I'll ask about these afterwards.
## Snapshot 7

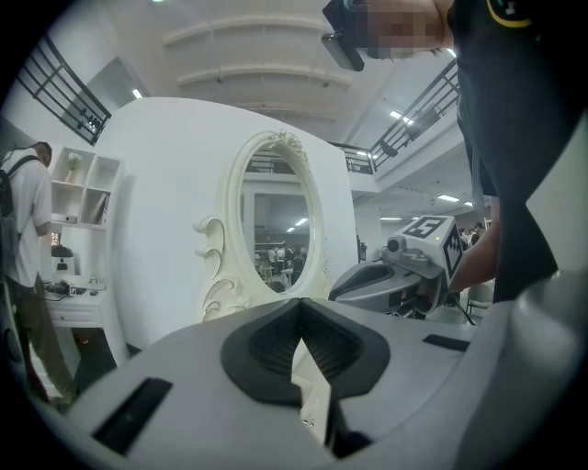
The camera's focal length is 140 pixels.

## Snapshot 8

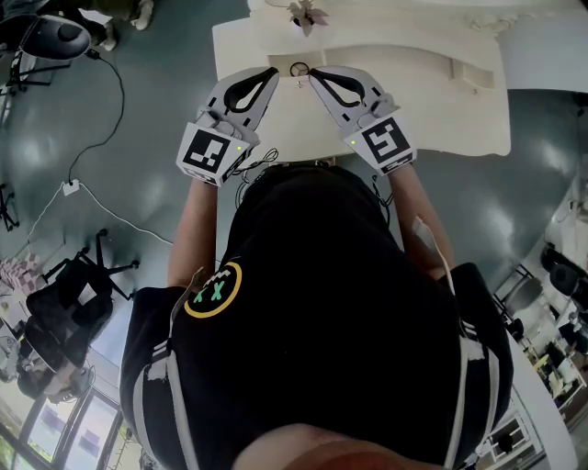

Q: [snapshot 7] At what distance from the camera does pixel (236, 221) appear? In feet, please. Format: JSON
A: {"value_ft": 1.0}
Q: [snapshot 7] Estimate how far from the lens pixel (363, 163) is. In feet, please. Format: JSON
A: {"value_ft": 11.0}
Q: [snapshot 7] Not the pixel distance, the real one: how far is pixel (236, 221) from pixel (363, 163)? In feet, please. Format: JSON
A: {"value_ft": 13.6}
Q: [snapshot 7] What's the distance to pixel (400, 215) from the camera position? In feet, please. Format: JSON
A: {"value_ft": 14.9}
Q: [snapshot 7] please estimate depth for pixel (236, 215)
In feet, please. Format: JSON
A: {"value_ft": 1.0}
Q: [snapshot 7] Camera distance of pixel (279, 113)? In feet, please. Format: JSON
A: {"value_ft": 12.8}
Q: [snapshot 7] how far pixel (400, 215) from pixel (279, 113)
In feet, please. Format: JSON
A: {"value_ft": 18.9}
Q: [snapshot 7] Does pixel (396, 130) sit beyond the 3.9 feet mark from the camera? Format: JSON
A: {"value": true}
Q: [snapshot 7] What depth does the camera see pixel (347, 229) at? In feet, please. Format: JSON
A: {"value_ft": 3.5}
